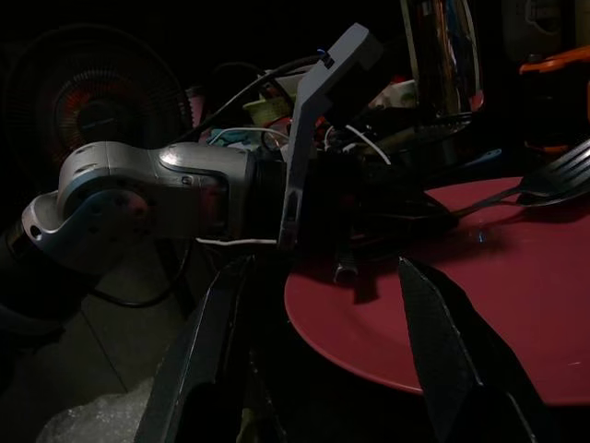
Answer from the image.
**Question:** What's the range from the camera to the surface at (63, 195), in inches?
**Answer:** 8.0 in

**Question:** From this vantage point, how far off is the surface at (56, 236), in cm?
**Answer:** 20.7 cm

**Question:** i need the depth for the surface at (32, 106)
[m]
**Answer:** 0.646 m

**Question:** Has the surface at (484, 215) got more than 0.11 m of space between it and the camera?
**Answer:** yes

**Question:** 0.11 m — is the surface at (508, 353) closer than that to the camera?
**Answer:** yes

